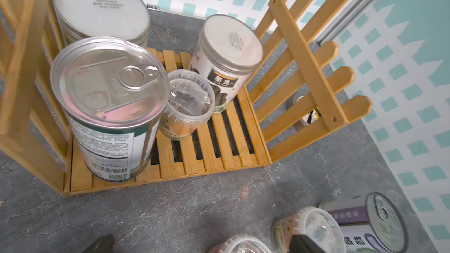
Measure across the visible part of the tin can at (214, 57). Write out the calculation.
True span ≈ 7.5 cm
Edge pixels: (197, 44), (245, 80)
Apparent span = sqrt((245 - 197)^2 + (80 - 44)^2) = 60 px
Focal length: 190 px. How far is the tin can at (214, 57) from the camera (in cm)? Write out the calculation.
Depth = focal length * true span / apparent span = 190 * 7.5 / 60 = 23.8 cm
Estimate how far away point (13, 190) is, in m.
0.20
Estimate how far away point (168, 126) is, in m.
0.23
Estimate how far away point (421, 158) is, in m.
0.47
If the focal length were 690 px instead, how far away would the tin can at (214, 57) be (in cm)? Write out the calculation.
Depth = focal length * true span / apparent span = 690 * 7.5 / 60 = 86.2 cm
